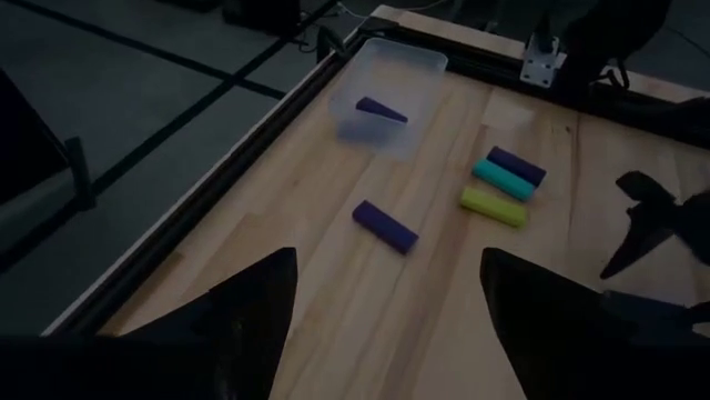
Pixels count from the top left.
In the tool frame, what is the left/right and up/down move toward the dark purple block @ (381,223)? 1.5 centimetres right, 10.1 centimetres down.
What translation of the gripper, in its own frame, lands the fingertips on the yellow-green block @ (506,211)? 16.4 centimetres right, 9.8 centimetres down, 29.7 centimetres forward.
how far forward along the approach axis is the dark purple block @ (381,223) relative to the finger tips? 26.9 centimetres.
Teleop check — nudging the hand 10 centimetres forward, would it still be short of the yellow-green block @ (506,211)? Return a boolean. True
